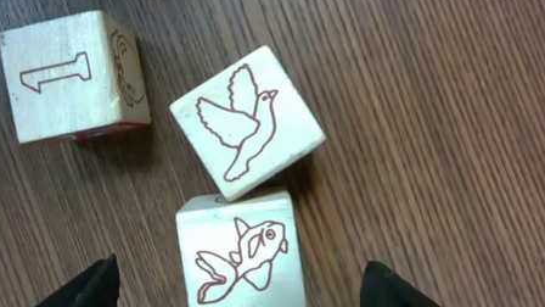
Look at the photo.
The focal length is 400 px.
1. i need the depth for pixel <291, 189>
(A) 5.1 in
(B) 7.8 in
A
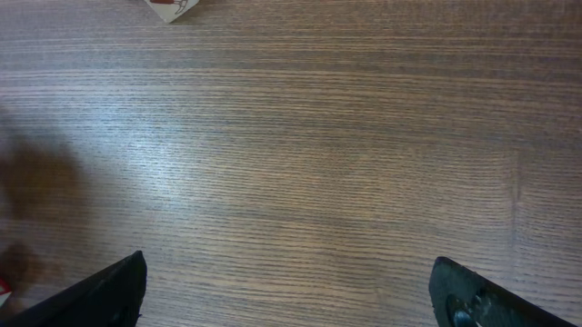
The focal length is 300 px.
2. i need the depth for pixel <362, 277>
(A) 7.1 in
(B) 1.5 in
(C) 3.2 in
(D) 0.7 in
A
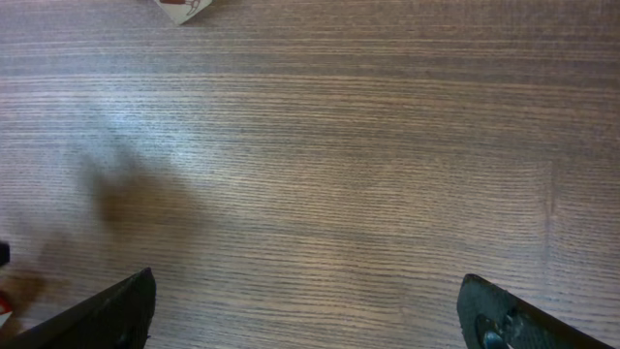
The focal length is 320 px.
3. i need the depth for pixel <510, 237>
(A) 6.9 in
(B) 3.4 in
A
